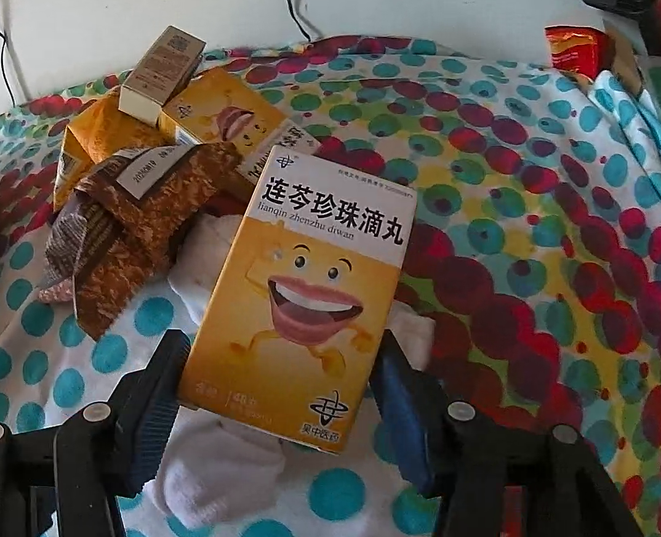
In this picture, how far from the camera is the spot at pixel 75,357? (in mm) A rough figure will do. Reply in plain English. It's 180 millimeters away.
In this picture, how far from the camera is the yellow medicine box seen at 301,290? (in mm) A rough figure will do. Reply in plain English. It's 106 millimeters away.
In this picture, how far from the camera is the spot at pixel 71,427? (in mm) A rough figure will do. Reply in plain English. It's 62 millimeters away.
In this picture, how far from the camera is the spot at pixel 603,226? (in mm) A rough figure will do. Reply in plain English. It's 201 millimeters away.
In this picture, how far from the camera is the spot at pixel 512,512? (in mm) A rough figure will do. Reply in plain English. It's 127 millimeters away.
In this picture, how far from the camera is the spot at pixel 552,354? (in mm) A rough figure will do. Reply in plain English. It's 164 millimeters away.
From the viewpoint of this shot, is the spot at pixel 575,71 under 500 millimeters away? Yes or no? yes
